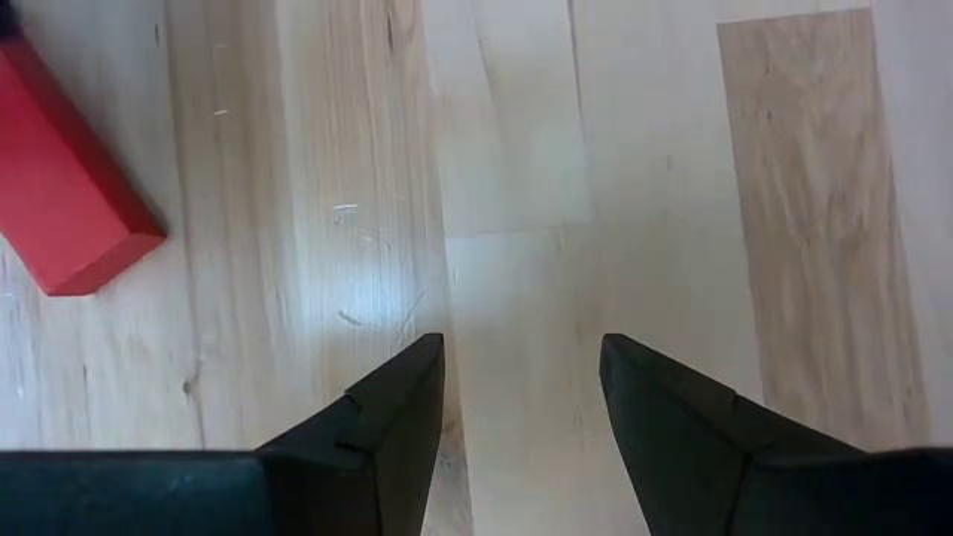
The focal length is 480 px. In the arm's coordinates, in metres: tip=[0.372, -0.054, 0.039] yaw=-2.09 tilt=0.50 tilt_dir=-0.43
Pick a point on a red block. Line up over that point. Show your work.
Red block: at (81, 230)
Going straight down, the gripper lands at: (521, 353)
Gap right in the image ≈ -0.119 m
Gap up in the image ≈ 0.033 m
Image right, in the arm's axes = (cos(yaw), sin(yaw)) = (cos(-2.09), sin(-2.09)) = (-0.496, -0.868)
Image up, in the arm's axes = (-sin(yaw), cos(yaw)) = (0.868, -0.496)
Move = gap right * image right + gap up * image up = -0.119 * (-0.496, -0.868) + 0.033 * (0.868, -0.496) = (0.088, 0.087) m
Target = tip + move = (0.372, -0.054) + (0.088, 0.087) = (0.460, 0.033) m
Distance to move = sqrt(0.088^2 + 0.087^2) = 0.124 m
Lined up to begin with (within 0.02 m)? 0.124 >= 0.02, so no
